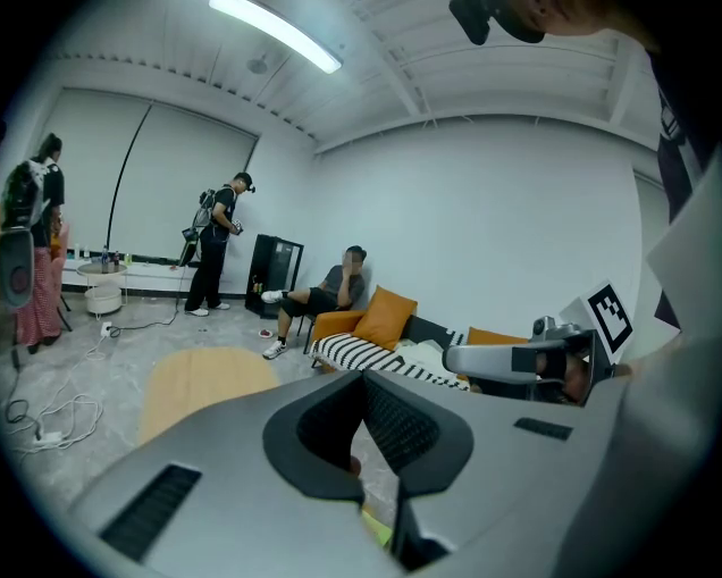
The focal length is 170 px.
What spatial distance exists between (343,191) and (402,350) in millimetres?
2186

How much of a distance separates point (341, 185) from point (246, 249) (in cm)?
174.5

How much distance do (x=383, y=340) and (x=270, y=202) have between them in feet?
8.692

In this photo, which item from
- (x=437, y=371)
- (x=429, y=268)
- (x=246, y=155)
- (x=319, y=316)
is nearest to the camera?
(x=437, y=371)

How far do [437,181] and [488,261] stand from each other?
3.039 feet

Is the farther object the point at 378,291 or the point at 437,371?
the point at 378,291

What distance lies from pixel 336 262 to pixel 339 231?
0.436 meters

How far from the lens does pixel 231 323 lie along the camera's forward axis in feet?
5.717

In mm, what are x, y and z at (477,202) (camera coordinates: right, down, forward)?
(1005, -744, 1221)

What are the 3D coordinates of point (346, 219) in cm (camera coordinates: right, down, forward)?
(-18.7, -91.4, 216.1)

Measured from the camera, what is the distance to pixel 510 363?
0.303 ft

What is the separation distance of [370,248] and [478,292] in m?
1.180

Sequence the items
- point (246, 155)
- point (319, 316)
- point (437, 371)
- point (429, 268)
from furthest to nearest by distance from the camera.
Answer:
point (246, 155), point (429, 268), point (319, 316), point (437, 371)

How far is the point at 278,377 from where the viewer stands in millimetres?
1221

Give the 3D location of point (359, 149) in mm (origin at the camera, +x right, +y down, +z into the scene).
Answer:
(-27, -2064, 2116)

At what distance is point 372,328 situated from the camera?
139.9 centimetres

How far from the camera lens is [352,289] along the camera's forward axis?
1.679 m

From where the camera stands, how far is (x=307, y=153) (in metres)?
2.511

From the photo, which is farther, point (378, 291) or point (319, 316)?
point (378, 291)

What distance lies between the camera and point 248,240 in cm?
234.0

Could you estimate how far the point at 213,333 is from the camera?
4.708ft

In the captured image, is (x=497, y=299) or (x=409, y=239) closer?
(x=497, y=299)

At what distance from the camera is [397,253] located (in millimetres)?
1688
